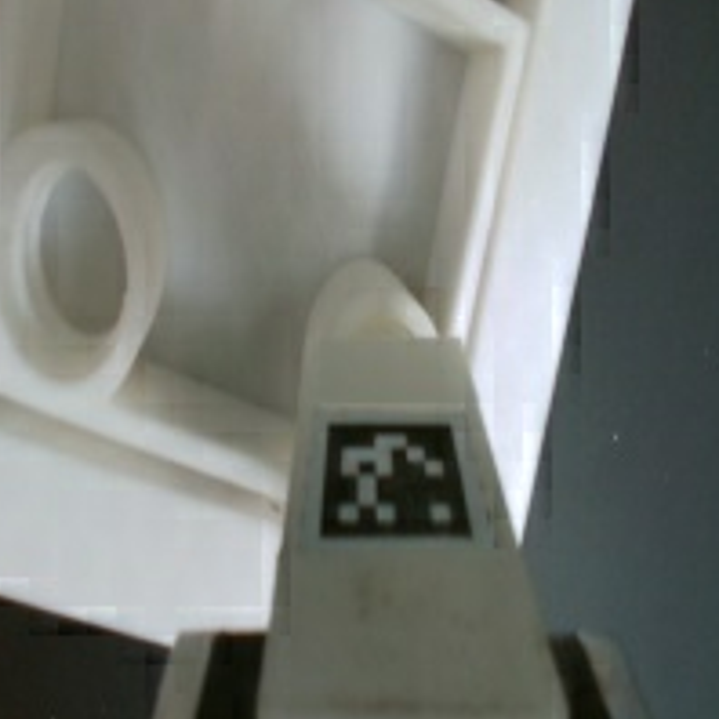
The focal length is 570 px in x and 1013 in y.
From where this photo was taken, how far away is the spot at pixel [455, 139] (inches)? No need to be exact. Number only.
6
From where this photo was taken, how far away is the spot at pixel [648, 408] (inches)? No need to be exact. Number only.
7
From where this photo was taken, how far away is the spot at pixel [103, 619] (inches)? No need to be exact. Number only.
5
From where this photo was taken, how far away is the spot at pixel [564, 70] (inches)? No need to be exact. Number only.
5
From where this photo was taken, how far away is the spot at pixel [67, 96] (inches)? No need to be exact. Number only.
5
